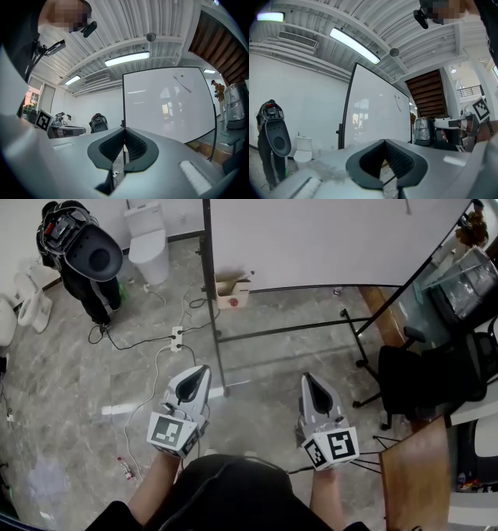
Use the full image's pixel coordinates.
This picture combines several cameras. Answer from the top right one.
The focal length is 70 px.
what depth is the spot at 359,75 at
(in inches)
Estimated at 24 in.

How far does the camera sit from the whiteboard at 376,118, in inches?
Depth: 25 in.

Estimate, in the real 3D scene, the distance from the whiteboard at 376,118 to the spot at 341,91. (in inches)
Estimated: 74 in.

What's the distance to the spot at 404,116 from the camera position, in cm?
101 cm from the camera.

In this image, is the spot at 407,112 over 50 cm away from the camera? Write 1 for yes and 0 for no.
1

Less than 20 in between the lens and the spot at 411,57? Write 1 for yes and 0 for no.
0

